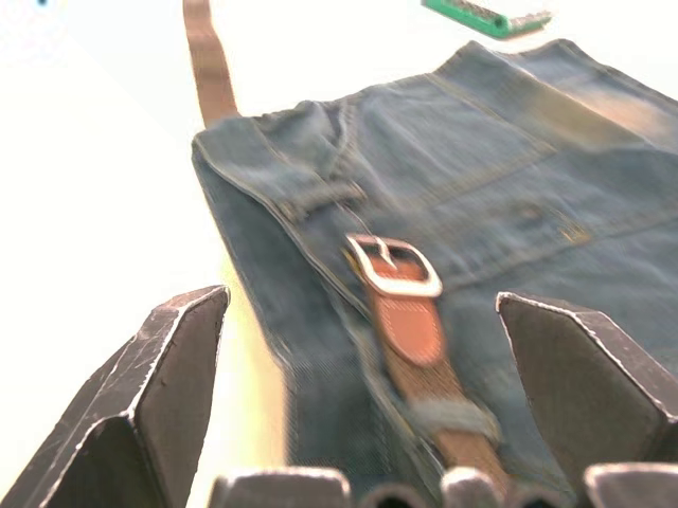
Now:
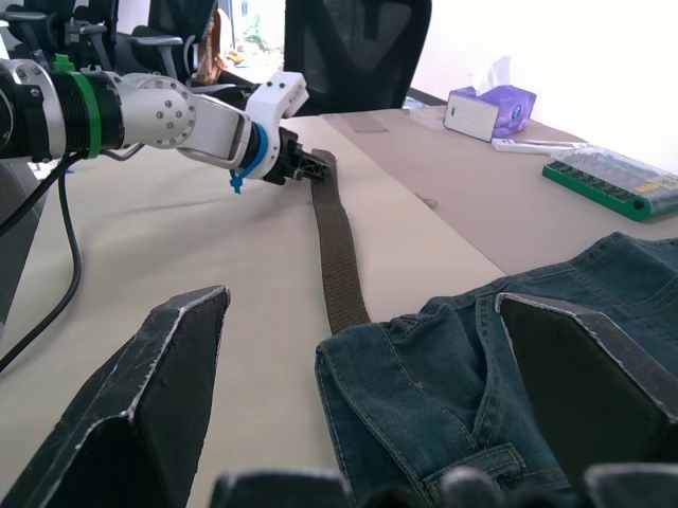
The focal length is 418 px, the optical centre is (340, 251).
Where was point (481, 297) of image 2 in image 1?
[347, 97]
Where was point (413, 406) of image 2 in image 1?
[276, 169]
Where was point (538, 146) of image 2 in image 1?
out of view
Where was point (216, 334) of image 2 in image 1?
on the gripper
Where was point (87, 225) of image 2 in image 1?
out of view
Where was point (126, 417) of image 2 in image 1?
on the gripper
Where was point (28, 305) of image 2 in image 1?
out of view
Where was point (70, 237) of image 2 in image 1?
out of view
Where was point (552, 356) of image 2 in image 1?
on the gripper
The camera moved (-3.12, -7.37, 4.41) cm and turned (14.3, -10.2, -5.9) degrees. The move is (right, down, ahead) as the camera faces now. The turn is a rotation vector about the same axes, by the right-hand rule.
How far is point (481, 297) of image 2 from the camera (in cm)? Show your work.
Match in image 1: (347, 97)
Lens distortion: small
Corrected for the turn = (347, 97) rotated by (-14.3, 10.2, 5.9) degrees = (430, 211)
Shift in y = 211 - 297 = -86 px
Pixels from centre = 211 - 251 = -40 px
Depth = (focal length × move down - pixels from centre × move ahead) / shift = (418 × (-7.37) - (-40) × 4.41) / (-86) = (-3080.66 - (-176.4)) / (-86) = -2904.26 / (-86) = 33.8 cm
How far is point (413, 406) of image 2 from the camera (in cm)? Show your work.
Match in image 1: (276, 169)
Lens distortion: small
Corrected for the turn = (276, 169) rotated by (-14.3, 10.2, 5.9) degrees = (355, 273)
Shift in y = 273 - 406 = -133 px
Pixels from centre = 273 - 251 = 22 px
Depth = (focal length × move down - pixels from centre × move ahead) / shift = (418 × (-7.37) - 22 × 4.41) / (-133) = (-3080.66 - 97.02) / (-133) = -3177.68 / (-133) = 23.9 cm
